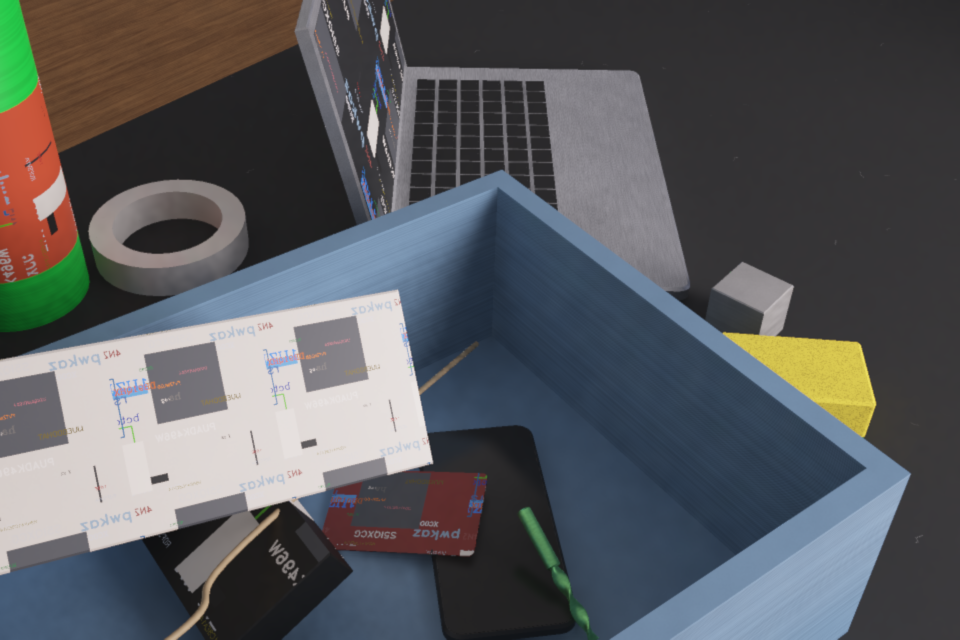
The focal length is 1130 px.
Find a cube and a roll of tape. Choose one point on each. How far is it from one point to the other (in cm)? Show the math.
Cube: pixel (749, 302), depth ~ 72.0 cm
Roll of tape: pixel (176, 265), depth ~ 75.9 cm
Offset across the image ~ 37.7 cm
Depth offset = 75.9 - 72.0 = 3.9 cm
Distance = sqrt(offset across the image**2 + depth offset**2) = sqrt(37.7**2 + 3.9**2) = 37.9 cm
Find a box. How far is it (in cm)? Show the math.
Location: (255, 575)
Edge pixels: (184, 605), (314, 523)
Apparent size = sqrt((314 - 184)**2 + (605 - 523)**2) = 154 px
Real size ~ 7.5 cm
Distance from the camera = focal length * real size / apparent size = 1130 * 7.5 / 154 = 55.0 cm
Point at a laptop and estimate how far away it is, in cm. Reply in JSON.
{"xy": [488, 130], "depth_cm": 92.4}
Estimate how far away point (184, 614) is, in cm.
57.3
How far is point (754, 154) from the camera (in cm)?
93.0
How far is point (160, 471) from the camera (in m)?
0.372
